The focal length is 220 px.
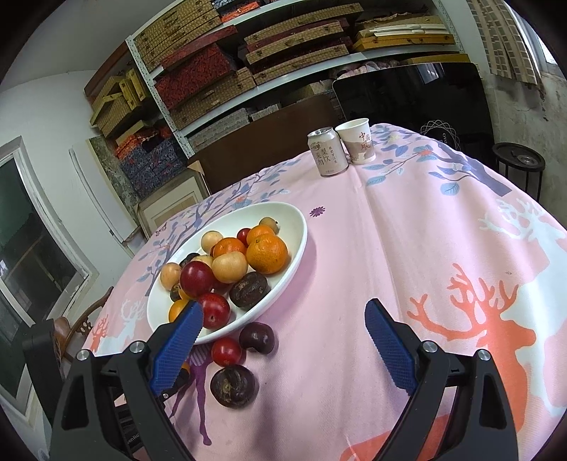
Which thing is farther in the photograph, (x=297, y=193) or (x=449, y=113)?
(x=449, y=113)

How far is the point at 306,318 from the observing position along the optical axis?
19.6 centimetres

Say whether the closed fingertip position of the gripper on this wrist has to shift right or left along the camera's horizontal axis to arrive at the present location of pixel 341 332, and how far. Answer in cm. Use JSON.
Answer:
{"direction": "right", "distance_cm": 4.6}

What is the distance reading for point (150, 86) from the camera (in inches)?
35.09

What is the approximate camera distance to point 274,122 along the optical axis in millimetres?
1039

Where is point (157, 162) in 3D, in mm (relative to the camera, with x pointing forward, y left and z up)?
(1262, 890, 558)

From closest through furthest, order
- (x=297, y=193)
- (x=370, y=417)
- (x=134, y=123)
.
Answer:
(x=370, y=417)
(x=297, y=193)
(x=134, y=123)

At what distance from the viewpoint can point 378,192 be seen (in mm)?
296

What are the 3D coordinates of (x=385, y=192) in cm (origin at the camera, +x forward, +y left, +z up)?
(28.8, -14.6, 7.3)

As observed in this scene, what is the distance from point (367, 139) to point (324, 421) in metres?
0.437

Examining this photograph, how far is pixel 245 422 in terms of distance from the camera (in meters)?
0.132

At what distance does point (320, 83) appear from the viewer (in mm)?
970

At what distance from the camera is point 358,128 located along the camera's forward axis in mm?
356

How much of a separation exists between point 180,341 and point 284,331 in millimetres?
128

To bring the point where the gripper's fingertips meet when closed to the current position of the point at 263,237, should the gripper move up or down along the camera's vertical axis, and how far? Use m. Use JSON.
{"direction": "up", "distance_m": 0.042}

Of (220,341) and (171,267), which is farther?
(171,267)

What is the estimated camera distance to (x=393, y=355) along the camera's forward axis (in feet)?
0.248

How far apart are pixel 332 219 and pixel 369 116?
89.9cm

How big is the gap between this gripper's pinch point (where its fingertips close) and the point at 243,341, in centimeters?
8.0

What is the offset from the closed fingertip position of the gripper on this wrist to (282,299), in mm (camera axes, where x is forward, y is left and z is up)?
(98, 4, -24)

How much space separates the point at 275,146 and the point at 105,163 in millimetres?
1271

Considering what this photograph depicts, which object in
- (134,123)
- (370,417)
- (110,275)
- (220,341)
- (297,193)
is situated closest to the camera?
(370,417)

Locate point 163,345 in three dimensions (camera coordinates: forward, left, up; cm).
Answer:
(6.9, 4.7, -4.1)

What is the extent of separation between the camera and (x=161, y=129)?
4.326 feet

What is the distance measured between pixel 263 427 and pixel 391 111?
1.209 m

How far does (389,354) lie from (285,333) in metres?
0.127

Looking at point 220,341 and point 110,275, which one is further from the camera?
point 110,275
